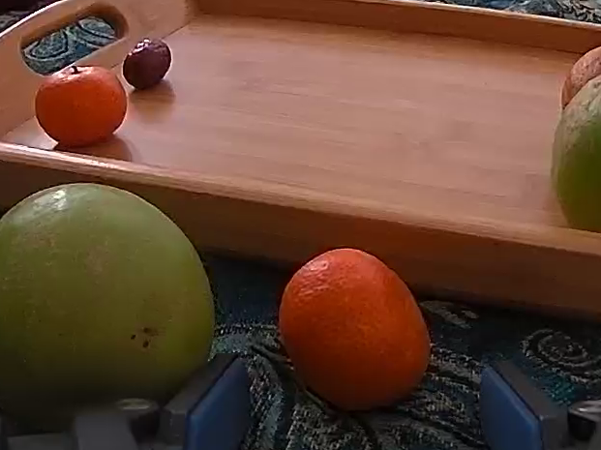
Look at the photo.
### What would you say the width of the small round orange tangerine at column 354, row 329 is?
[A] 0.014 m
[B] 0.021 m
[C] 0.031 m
[C]

